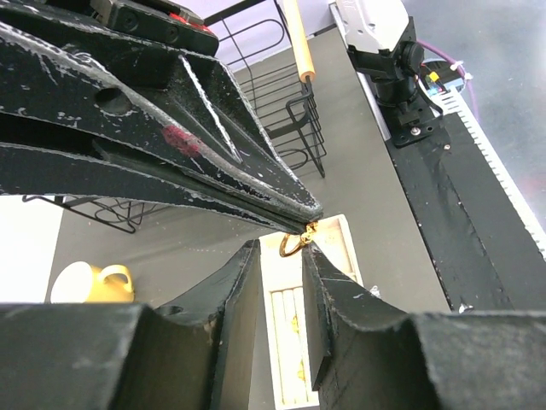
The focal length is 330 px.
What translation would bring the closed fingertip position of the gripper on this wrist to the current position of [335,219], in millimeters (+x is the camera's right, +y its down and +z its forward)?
(82, 0, 328)

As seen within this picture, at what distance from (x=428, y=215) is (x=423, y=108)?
0.588ft

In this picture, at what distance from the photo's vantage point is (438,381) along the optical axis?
0.097 ft

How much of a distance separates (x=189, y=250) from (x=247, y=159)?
19.23 inches

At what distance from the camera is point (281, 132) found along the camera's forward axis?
0.430 metres

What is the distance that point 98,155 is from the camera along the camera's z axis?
0.336 feet

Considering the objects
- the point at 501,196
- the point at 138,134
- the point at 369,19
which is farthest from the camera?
the point at 501,196

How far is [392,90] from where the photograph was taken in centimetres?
50.1

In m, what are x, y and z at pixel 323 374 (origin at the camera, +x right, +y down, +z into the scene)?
(0.011, 0.041, 0.080)

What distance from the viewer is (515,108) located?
47.4 centimetres

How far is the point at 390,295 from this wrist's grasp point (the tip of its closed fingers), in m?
0.330

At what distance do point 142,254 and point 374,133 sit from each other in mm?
464

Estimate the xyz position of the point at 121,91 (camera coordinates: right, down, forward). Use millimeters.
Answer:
(-43, -31, 90)

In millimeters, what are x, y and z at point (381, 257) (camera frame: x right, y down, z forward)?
(143, 71, 454)

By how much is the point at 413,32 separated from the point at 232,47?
0.458m

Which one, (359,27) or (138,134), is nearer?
(138,134)

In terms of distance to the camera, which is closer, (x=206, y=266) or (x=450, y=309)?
(x=450, y=309)

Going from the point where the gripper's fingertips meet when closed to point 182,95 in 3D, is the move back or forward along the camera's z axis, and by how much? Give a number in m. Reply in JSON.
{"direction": "back", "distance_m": 0.025}

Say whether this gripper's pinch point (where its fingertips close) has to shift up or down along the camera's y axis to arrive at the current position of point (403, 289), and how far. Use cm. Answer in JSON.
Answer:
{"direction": "down", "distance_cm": 8.8}

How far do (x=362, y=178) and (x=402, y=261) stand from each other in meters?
0.143

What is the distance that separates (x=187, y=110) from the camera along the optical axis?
12.3 cm

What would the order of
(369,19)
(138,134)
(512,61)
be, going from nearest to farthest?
(138,134) < (369,19) < (512,61)

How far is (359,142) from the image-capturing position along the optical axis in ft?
1.799

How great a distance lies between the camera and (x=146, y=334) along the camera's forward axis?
38mm

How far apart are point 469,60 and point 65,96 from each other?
61.9 centimetres

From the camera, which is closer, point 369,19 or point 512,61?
point 369,19

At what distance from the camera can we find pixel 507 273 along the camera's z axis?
0.388m
